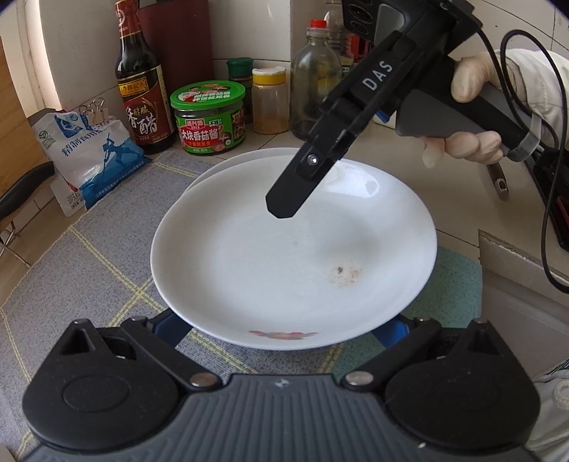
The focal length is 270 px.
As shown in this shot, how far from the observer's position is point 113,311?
0.598ft

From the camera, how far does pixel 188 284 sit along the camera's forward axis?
0.440 ft

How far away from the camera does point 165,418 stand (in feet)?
0.146

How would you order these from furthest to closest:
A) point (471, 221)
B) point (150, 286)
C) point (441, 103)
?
point (471, 221), point (150, 286), point (441, 103)

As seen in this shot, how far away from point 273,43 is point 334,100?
328mm

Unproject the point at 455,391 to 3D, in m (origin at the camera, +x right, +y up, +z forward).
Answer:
(0.043, -0.038, 0.046)

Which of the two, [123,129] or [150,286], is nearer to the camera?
[150,286]

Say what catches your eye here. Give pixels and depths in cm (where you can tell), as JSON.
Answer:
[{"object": "salt bag", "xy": [89, 149], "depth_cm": 25.7}, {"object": "grey checked mat", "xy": [89, 284], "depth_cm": 19.7}, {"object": "glass bottle", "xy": [317, 82]}, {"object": "green-lidded jar", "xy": [208, 117], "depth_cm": 29.5}, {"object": "vinegar bottle", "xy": [142, 89], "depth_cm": 27.5}, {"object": "spice jar", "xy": [269, 101], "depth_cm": 33.8}]

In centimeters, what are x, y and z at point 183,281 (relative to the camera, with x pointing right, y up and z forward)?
(-5.3, -2.3, 13.3)

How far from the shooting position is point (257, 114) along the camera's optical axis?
1.165 feet

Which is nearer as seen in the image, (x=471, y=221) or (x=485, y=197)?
(x=471, y=221)

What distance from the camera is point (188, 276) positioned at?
0.456 ft

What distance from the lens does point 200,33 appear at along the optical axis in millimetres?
304

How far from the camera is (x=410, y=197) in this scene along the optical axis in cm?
16.2

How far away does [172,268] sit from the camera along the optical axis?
0.135m

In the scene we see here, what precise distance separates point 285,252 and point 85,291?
0.190 m

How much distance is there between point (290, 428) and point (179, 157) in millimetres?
354

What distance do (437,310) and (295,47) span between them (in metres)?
0.381
